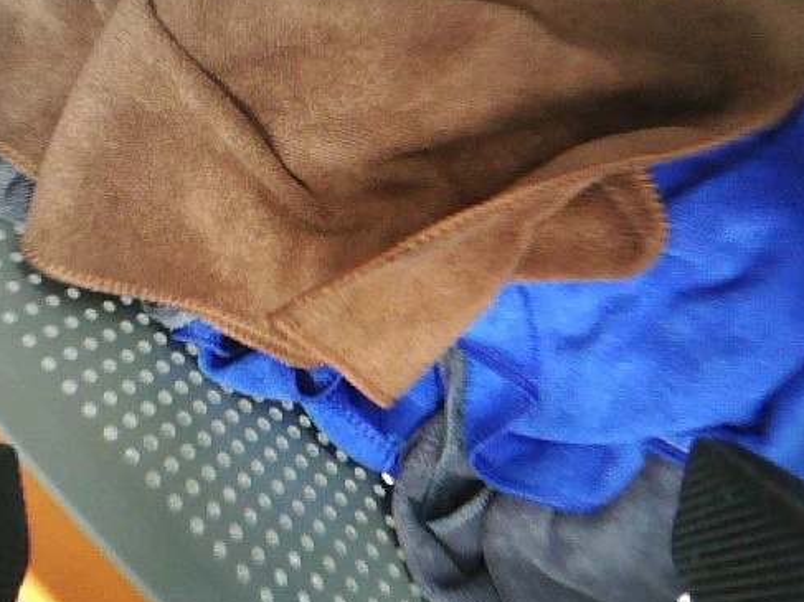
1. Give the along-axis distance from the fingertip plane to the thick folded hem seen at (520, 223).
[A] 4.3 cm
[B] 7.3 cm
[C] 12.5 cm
C
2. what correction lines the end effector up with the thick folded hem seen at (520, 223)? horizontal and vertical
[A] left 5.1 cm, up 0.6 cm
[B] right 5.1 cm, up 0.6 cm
B
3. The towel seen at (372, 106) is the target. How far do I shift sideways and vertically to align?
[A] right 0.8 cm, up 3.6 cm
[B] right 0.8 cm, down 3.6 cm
A
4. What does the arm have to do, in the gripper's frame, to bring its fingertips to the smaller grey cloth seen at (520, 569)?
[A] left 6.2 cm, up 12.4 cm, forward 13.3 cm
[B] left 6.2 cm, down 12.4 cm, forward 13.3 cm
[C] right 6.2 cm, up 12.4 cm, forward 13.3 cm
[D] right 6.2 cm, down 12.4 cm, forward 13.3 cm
D
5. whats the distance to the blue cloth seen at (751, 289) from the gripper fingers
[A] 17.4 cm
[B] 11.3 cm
A
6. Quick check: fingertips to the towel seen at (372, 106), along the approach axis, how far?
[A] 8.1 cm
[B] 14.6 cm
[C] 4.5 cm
B
